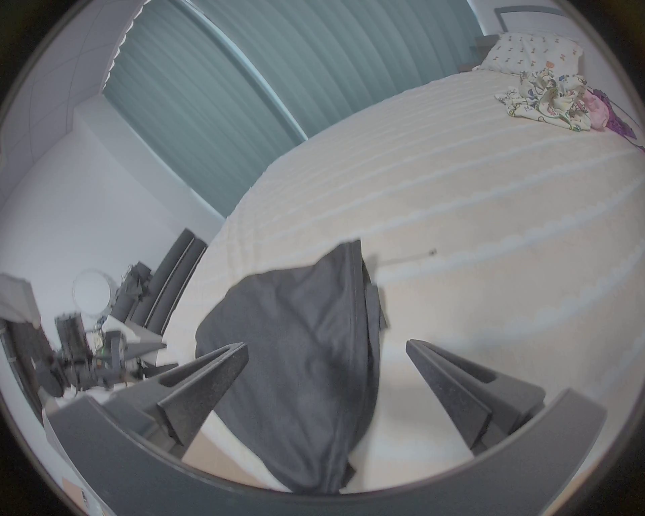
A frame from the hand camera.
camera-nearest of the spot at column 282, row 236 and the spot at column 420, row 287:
The spot at column 420, row 287.
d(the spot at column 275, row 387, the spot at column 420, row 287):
17.5 cm.
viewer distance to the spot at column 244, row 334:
21.3 cm.
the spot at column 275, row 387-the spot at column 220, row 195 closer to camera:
The spot at column 275, row 387.
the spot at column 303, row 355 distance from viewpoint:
15.5 cm.
